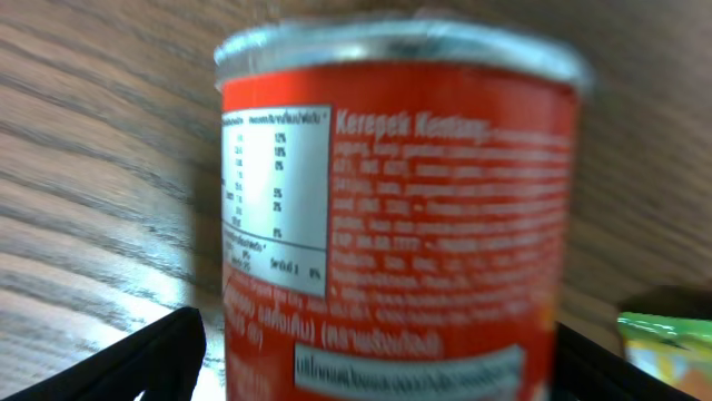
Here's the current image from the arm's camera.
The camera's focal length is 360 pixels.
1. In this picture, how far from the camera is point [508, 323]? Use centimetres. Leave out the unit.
5.0
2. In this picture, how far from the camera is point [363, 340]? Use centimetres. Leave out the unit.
4.6
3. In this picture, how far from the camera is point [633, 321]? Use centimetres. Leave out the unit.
12.9
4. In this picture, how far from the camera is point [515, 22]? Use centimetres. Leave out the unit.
11.2
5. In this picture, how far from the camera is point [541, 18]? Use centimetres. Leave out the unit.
11.3
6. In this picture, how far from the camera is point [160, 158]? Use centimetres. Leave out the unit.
10.2
